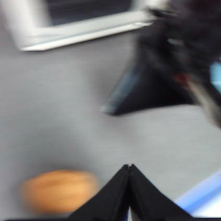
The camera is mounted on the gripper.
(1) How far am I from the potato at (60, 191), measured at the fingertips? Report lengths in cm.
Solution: 26.3 centimetres
